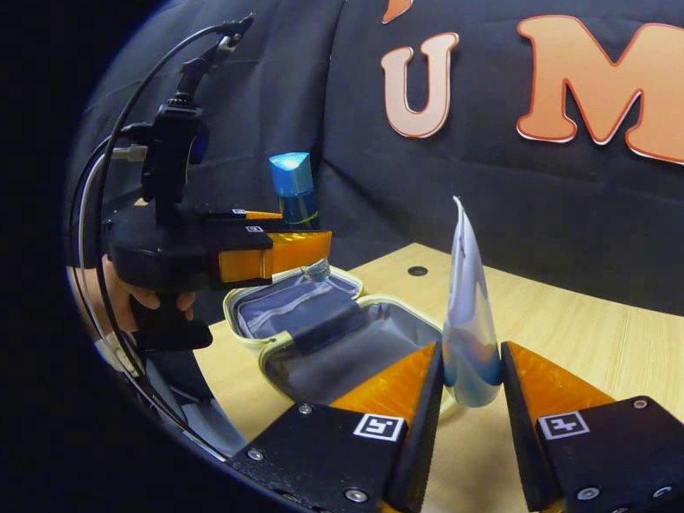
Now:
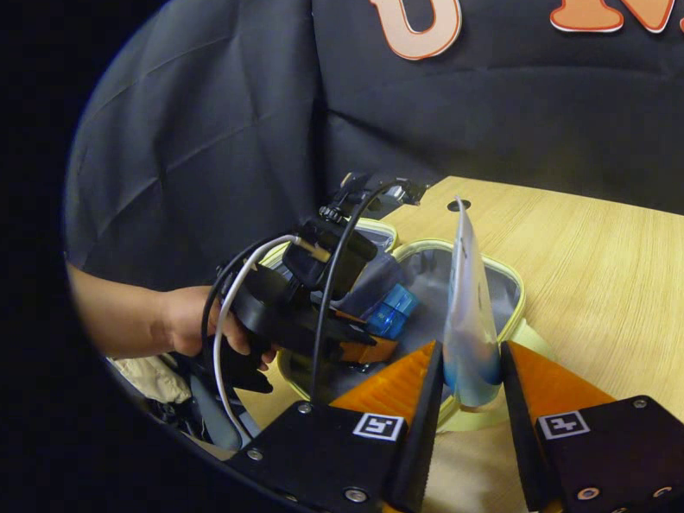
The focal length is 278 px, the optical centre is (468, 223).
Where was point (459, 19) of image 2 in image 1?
[446, 108]
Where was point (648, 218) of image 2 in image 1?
[573, 299]
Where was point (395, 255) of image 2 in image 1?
[359, 302]
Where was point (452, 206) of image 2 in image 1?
[412, 271]
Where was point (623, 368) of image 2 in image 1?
hidden
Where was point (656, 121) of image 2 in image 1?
[589, 221]
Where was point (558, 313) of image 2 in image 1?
hidden
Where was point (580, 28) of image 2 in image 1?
[538, 137]
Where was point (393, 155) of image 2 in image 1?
[370, 215]
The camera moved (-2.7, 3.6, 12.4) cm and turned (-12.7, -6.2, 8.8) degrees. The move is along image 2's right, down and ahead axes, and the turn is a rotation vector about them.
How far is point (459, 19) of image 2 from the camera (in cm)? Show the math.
In image 1: (446, 108)
Lens distortion: too large to triangulate
Depth by eye ≈ 41.0 cm
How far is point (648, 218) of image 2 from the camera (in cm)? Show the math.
In image 1: (573, 299)
Lens distortion: too large to triangulate
Depth by eye ≈ 46.8 cm
